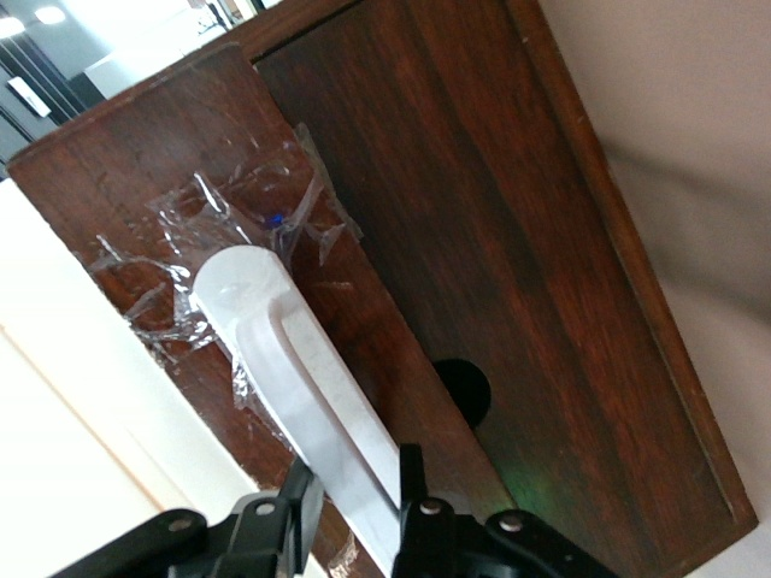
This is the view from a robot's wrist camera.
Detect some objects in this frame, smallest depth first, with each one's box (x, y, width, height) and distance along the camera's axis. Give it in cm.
clear plastic wrap: [89, 126, 272, 294]; 15.2 cm
clear plastic wrap: [231, 358, 64, 96]; 16.5 cm
dark wooden cabinet: [11, 0, 744, 577]; 22.0 cm

